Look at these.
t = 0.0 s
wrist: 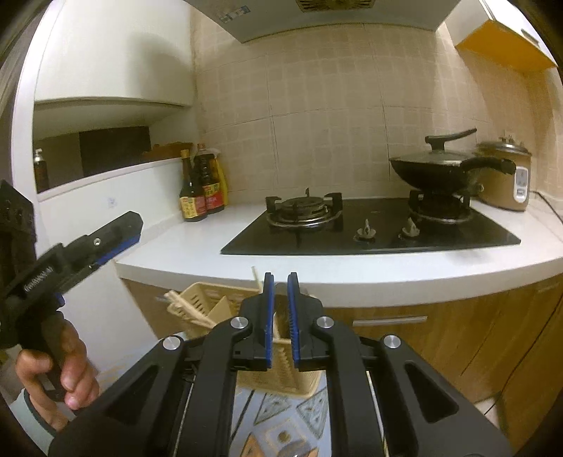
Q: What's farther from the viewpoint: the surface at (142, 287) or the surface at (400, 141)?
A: The surface at (400, 141)
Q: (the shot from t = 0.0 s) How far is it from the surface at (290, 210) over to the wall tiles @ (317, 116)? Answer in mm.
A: Approx. 435 mm
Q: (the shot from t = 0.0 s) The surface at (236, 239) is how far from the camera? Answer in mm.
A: Approx. 521 mm
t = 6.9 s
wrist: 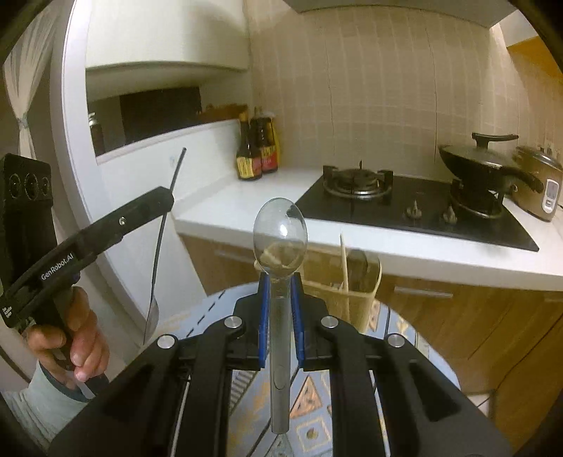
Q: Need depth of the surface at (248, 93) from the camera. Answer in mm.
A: Approx. 871 mm
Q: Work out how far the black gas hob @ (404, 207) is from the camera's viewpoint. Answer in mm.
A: Approx. 494 mm
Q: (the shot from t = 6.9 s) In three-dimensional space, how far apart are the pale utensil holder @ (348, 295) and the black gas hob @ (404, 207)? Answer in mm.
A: Approx. 361 mm
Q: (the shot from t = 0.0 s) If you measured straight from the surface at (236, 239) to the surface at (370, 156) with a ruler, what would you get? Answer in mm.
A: Approx. 598 mm
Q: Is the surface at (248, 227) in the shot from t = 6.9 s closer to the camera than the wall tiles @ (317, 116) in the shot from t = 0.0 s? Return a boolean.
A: True
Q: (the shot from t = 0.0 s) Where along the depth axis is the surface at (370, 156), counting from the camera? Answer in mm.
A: Approx. 757 mm
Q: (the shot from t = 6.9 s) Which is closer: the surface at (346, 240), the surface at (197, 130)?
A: The surface at (346, 240)
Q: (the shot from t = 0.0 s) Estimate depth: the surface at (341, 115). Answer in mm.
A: Approx. 728 mm
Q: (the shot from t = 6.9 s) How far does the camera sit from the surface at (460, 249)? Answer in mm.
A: Approx. 326 mm
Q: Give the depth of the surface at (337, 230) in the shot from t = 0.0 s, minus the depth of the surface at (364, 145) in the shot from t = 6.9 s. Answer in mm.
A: -308 mm
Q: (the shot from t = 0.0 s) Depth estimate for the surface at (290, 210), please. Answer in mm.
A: Approx. 596 mm
